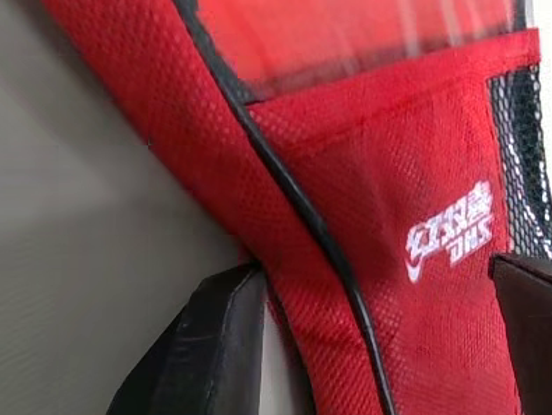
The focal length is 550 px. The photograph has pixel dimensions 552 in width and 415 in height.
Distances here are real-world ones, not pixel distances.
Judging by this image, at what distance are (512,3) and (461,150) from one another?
3.45 inches

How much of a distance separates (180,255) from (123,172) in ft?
0.054

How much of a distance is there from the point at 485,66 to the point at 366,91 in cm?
6.2

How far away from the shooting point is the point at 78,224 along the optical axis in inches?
3.30

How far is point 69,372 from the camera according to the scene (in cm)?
8.2

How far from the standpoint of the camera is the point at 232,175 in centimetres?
8.9

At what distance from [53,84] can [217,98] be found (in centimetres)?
2.3

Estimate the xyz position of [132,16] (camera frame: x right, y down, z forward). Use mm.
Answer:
(-19, -26, 76)

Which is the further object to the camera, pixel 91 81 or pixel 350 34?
pixel 350 34

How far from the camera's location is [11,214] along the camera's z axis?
7.8 cm

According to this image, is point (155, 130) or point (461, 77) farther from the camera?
point (461, 77)

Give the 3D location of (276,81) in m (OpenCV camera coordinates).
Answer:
(0.000, -0.022, 0.099)

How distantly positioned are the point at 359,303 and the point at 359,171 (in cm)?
2.5

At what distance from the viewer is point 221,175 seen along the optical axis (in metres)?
0.089

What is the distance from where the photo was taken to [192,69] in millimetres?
80

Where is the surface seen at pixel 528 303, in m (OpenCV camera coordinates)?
(0.041, 0.016, 0.086)

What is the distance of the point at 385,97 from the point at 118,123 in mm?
54

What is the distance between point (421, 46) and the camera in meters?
0.136

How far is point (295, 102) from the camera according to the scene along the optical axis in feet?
0.311

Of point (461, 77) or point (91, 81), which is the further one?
point (461, 77)

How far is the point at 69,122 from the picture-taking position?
0.269ft
